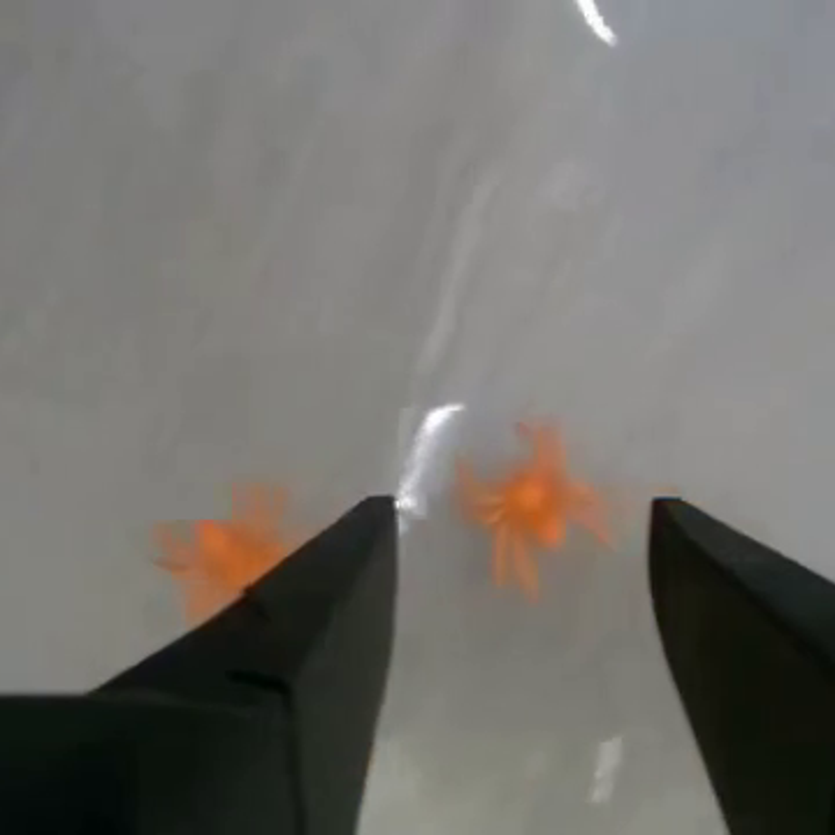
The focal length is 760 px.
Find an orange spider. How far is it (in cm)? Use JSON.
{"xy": [237, 548], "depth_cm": 15.5}
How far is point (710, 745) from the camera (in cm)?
8.6
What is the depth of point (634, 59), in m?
0.17
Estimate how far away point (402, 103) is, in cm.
17.1
